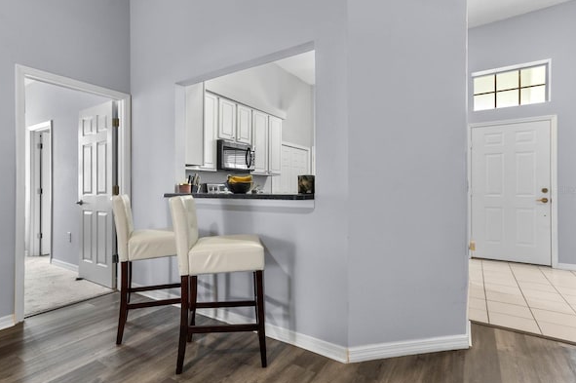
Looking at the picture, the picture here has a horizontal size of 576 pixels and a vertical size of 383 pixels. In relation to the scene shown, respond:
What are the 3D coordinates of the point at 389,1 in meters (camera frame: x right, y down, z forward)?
(0.63, -1.18, 1.94)

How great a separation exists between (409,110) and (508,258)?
383cm

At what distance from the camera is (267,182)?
5352mm

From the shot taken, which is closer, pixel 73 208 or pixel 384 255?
pixel 384 255

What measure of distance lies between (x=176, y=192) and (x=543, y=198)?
15.6 feet

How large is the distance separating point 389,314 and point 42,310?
286 cm

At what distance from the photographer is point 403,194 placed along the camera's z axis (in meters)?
1.98

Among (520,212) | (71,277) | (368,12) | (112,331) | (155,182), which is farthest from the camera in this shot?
(520,212)

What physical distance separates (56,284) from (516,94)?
6490 millimetres

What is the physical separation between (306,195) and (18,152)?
231 cm

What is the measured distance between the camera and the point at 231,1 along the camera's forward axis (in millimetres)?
2431

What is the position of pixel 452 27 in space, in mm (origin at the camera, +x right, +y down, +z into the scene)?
(1084, -1079, 2061)

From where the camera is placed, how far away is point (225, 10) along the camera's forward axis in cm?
247

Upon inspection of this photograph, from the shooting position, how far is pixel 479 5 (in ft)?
13.7

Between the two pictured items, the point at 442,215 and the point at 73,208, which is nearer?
the point at 442,215

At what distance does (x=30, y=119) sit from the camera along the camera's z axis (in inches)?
178

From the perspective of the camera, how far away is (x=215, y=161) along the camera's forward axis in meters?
3.73

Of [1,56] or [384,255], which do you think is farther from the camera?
[1,56]

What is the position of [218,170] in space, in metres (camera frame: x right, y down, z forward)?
(-0.86, -0.26, 3.80)

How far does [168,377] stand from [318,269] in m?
1.06

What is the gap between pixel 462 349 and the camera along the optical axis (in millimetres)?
2053

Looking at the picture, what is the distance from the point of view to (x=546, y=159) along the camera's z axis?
14.1 feet

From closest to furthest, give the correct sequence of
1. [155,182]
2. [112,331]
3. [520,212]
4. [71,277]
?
[112,331] < [155,182] < [71,277] < [520,212]
